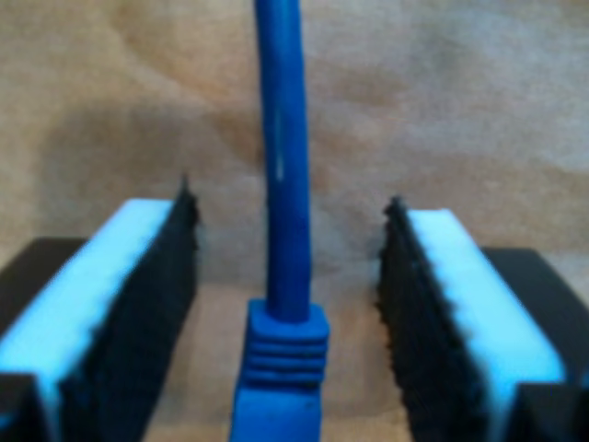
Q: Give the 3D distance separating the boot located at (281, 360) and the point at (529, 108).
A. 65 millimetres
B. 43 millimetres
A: A. 65 millimetres
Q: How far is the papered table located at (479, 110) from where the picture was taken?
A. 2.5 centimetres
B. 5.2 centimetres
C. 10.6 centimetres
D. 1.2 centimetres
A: C. 10.6 centimetres
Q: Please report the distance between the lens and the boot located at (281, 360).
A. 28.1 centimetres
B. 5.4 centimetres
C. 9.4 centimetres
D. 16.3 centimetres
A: C. 9.4 centimetres
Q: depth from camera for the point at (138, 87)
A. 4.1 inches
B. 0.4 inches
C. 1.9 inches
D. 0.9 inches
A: A. 4.1 inches
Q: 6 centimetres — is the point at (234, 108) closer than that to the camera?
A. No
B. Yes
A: A. No
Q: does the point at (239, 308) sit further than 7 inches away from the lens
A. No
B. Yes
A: A. No
